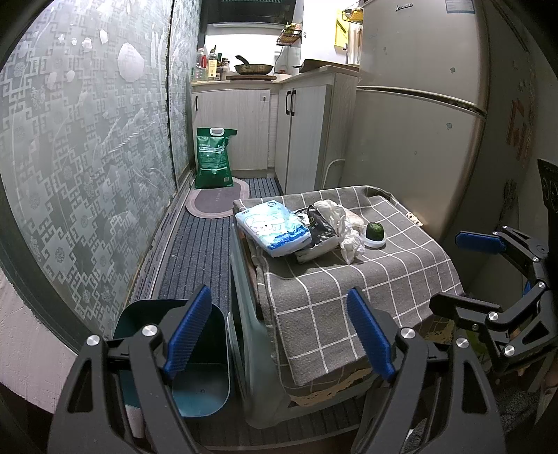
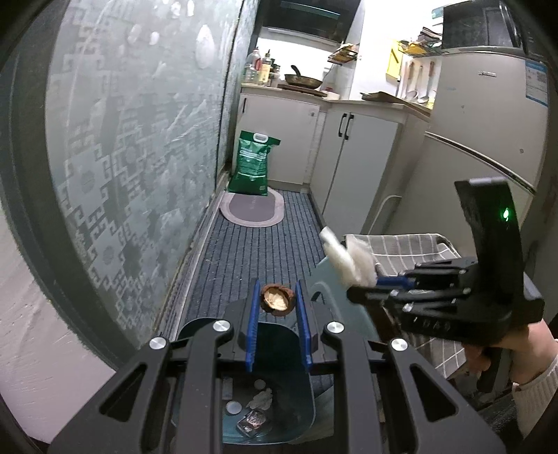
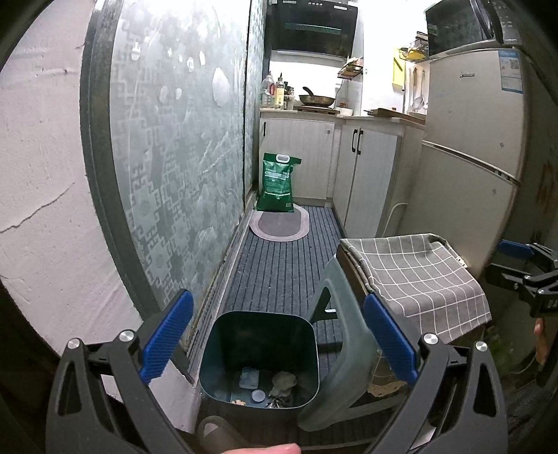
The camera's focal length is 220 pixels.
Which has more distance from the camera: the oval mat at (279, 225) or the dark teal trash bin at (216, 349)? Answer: The oval mat.
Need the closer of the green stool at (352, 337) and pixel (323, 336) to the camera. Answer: The green stool at (352, 337).
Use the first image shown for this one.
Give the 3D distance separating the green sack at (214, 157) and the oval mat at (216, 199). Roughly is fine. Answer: 30 cm.
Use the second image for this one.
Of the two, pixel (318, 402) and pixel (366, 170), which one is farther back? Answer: Pixel (366, 170).
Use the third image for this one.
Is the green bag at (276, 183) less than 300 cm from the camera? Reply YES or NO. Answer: YES.
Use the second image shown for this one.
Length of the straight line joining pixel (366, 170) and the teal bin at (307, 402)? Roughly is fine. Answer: 76 cm.
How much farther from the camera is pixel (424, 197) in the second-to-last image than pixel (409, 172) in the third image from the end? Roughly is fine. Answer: 16 cm.
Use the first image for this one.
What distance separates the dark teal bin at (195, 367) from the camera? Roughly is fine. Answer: 48 cm.
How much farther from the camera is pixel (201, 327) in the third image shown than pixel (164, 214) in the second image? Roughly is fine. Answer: 14 cm.
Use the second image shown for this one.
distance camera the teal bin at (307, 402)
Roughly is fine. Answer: 26 cm.
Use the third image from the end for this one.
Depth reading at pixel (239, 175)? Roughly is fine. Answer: 156 cm.
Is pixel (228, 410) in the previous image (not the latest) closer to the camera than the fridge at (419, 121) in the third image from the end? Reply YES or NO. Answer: NO.
